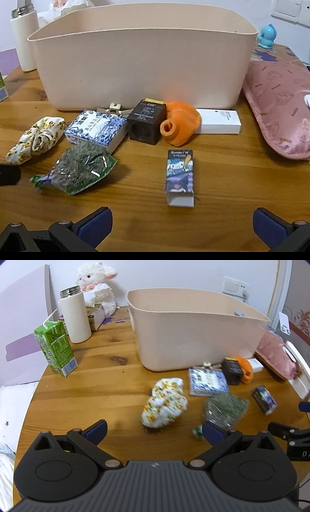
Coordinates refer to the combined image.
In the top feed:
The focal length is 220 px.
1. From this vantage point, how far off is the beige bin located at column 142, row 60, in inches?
about 9 in
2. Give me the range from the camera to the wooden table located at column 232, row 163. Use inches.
about 9 in
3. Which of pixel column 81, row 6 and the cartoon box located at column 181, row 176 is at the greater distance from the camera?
pixel column 81, row 6
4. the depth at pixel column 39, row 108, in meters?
about 0.33 m
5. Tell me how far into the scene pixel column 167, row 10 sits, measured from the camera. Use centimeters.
about 38 cm
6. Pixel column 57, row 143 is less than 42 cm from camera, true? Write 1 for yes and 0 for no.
1
